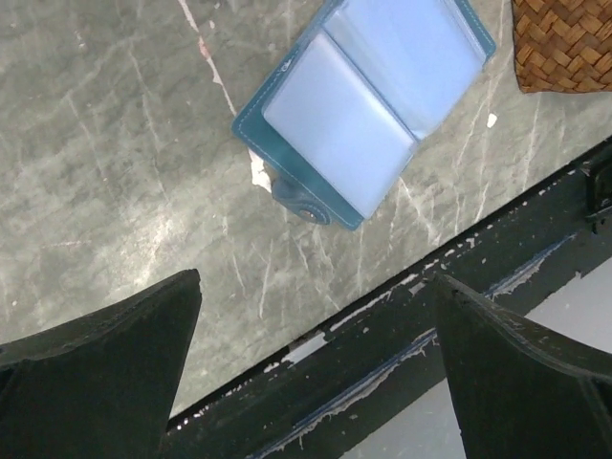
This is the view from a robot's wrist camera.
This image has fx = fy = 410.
Is my hand nearer to the wicker tray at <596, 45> or to the card holder at <364, 86>?
The card holder is nearest.

